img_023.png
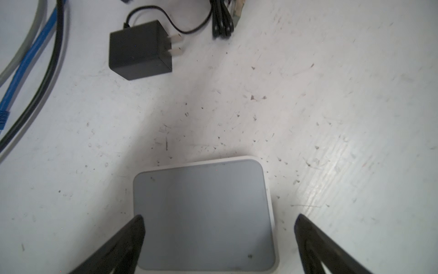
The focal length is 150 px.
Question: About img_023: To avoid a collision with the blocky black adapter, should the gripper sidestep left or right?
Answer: right

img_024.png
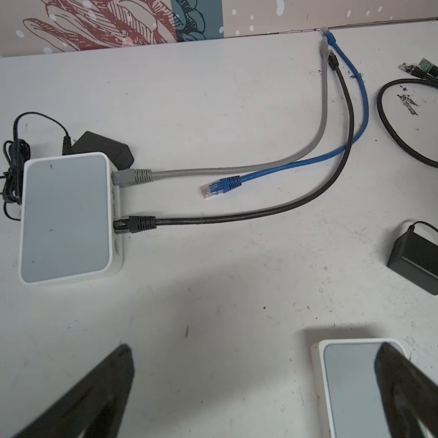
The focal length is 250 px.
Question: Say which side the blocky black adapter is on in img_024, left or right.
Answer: right

